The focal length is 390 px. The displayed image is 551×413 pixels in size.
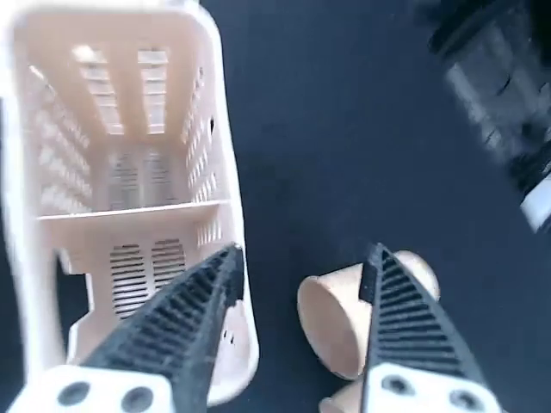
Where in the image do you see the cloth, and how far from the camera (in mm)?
(344, 129), 341 mm

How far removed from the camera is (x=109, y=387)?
74mm

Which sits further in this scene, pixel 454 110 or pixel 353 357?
pixel 454 110

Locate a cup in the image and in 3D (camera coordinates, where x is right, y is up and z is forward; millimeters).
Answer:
[331, 323], at (47, -95, 302)

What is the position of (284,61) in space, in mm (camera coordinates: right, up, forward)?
(12, 118, 332)

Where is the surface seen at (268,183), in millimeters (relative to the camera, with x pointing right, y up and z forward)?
(-2, 14, 317)

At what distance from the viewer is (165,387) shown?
2.93 inches

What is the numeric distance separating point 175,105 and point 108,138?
68 millimetres

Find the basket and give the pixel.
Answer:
[226, 172]

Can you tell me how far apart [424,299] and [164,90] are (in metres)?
0.194

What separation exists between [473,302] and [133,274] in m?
0.294

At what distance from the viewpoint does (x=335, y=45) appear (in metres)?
0.347

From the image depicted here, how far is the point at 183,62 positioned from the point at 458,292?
30.2cm

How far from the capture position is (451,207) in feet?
1.183

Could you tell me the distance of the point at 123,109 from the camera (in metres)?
0.255

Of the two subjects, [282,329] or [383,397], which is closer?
[383,397]

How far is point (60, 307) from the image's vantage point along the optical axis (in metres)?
0.269

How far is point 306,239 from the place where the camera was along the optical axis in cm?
32.0

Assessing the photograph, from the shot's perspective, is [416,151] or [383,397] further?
[416,151]

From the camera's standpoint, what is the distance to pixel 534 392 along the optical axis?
1.188 feet
